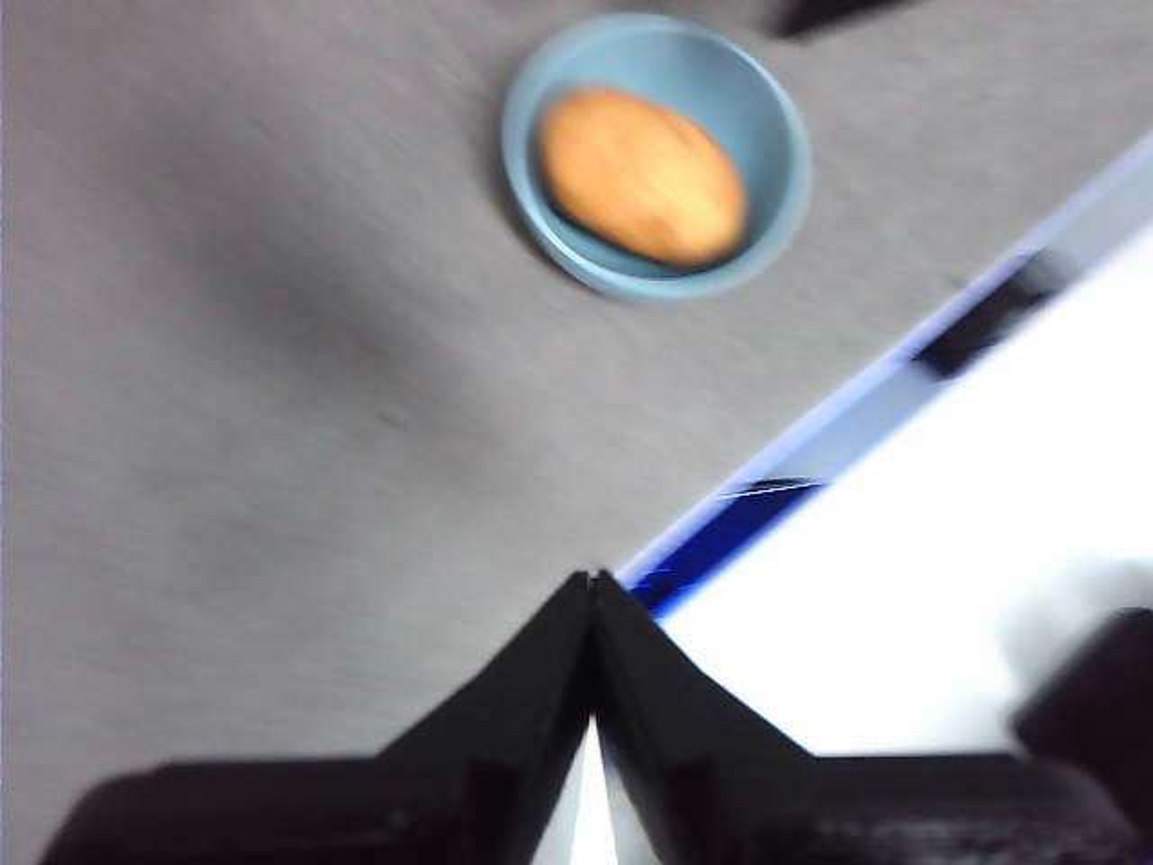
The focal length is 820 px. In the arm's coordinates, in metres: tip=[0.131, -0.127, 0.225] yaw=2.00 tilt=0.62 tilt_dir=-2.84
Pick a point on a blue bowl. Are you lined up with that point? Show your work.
Blue bowl: at (671, 62)
Going straight down, the gripper lands at: (547, 642)
Offset right in the image ≈ 0.051 m
Offset up in the image ≈ 0.244 m
Image right, in the arm's axes = (cos(yaw), sin(yaw)) = (cos(2.00), sin(2.00)) = (-0.416, 0.909)
Image up, in the arm's axes = (-sin(yaw), cos(yaw)) = (-0.909, -0.416)
Move = offset right · image right + offset up · image up = 0.051 · (-0.416, 0.909) + 0.244 · (-0.909, -0.416) = (-0.243, -0.055) m
New position = tip + move = (0.131, -0.127) + (-0.243, -0.055) = (-0.112, -0.182) m
Distance to move = √((-0.243)² + (-0.055)²) = 0.249 m
Lined up (within 0.02 m)? 0.249 ≥ 0.02, so no
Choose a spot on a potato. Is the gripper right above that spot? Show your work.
Potato: at (635, 170)
Going straight down, the gripper lands at: (547, 642)
Offset right in the image ≈ 0.033 m
Offset up in the image ≈ 0.185 m
Image right, in the arm's axes = (cos(yaw), sin(yaw)) = (cos(2.00), sin(2.00)) = (-0.416, 0.909)
Image up, in the arm's axes = (-sin(yaw), cos(yaw)) = (-0.909, -0.416)
Move = offset right · image right + offset up · image up = 0.033 · (-0.416, 0.909) + 0.185 · (-0.909, -0.416) = (-0.182, -0.047) m
New position = tip + move = (0.131, -0.127) + (-0.182, -0.047) = (-0.051, -0.174) m
Distance to move = √((-0.182)² + (-0.047)²) = 0.188 m
Lined up (within 0.02 m)? 0.188 ≥ 0.02, so no
